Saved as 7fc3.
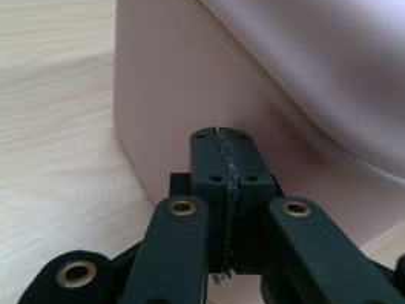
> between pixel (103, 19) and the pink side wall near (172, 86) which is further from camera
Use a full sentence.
Comparing the pink side wall near (172, 86) and pixel (103, 19), the more distant object is pixel (103, 19).
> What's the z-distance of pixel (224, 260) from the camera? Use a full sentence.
From the viewpoint of this photo, pixel (224, 260) is 8.5 cm away.
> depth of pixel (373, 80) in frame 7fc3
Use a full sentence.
The distance between the lens and pixel (373, 80) in frame 7fc3 is 7.0 cm.
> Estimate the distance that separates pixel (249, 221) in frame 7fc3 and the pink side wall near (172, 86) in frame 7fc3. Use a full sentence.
Measured in 3D, the distance from pixel (249, 221) in frame 7fc3 to the pink side wall near (172, 86) in frame 7fc3 is 7.6 cm.
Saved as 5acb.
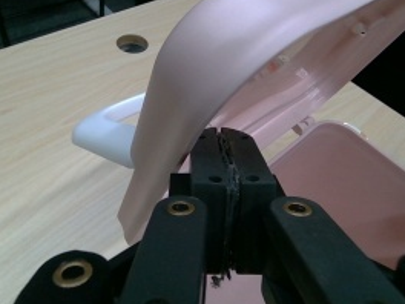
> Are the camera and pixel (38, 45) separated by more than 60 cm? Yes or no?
no
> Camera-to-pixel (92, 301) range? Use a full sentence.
From the lens, pixel (92, 301) is about 5.3 cm away.
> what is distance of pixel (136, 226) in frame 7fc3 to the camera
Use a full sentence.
In camera coordinates, pixel (136, 226) in frame 7fc3 has a depth of 18.5 cm.
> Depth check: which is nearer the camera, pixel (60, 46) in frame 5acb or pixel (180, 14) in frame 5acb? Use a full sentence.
Of the two, pixel (60, 46) in frame 5acb and pixel (180, 14) in frame 5acb, the one nearest the camera is pixel (60, 46) in frame 5acb.
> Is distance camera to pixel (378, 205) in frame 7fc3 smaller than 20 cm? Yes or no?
yes
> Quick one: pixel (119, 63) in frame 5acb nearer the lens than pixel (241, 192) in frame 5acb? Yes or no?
no
